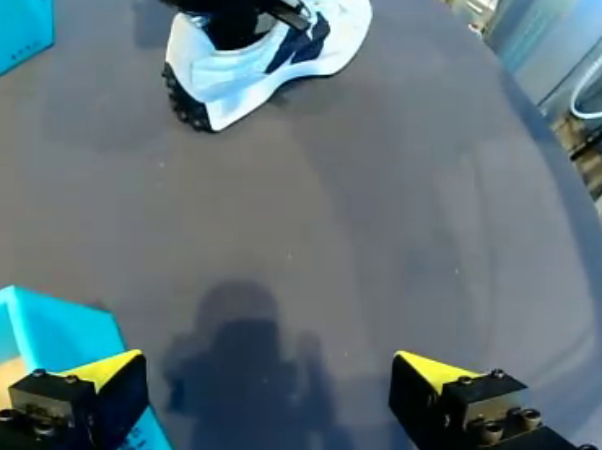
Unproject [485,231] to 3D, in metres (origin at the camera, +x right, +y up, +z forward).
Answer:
(0.208, -0.007, 0.347)

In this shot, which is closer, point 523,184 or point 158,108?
point 158,108

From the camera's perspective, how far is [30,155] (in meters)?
0.302

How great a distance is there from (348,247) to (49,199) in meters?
0.312

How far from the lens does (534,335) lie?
317 mm

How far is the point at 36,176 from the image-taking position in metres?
0.295

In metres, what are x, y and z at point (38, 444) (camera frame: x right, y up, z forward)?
(-0.051, -0.045, 0.043)

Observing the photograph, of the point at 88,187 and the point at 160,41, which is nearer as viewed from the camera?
the point at 88,187

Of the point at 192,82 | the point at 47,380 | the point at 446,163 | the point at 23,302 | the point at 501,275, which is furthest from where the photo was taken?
the point at 446,163

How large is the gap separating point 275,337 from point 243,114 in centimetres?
22.2

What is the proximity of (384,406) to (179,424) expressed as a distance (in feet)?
0.595

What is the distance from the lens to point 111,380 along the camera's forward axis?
3.06 inches

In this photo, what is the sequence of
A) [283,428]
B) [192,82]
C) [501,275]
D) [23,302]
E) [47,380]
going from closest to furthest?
[47,380], [23,302], [283,428], [192,82], [501,275]

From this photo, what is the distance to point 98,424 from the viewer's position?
0.214 ft

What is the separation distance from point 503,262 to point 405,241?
0.128m

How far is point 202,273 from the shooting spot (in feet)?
0.956

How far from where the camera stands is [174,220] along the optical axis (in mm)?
303

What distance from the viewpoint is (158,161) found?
320 millimetres

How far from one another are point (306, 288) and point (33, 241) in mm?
281

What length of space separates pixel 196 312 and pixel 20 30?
0.456 metres

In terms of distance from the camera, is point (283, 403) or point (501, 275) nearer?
point (283, 403)

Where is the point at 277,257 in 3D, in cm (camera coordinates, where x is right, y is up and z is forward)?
(-2.1, -2.9, 30.5)

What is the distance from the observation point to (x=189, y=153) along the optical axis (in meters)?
0.327
